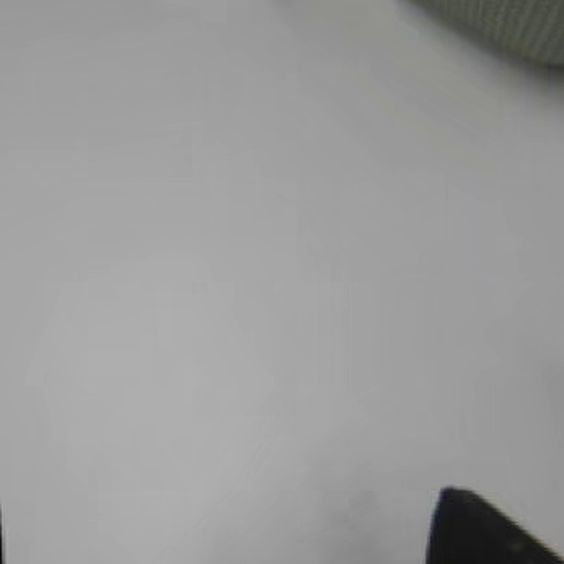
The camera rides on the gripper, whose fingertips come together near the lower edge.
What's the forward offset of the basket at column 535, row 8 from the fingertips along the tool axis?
~0.274 m
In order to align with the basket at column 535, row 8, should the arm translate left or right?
right
